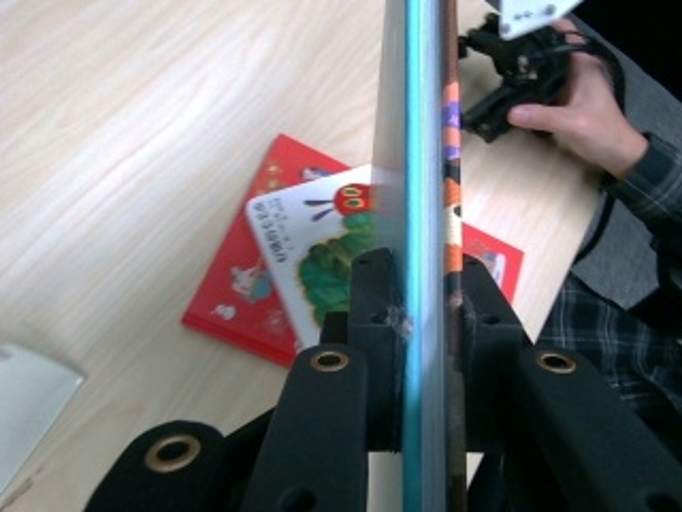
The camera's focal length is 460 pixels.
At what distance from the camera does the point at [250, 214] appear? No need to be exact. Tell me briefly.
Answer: About 0.36 m.
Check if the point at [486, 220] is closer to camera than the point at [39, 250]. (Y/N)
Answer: N.
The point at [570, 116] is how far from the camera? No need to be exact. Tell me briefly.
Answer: 0.39 m or so.
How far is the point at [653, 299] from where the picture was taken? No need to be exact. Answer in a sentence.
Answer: The point at [653, 299] sits about 0.53 m away.
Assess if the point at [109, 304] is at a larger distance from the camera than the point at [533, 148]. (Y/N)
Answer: N.
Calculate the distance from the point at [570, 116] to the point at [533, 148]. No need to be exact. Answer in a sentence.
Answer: My estimate is 0.08 m.
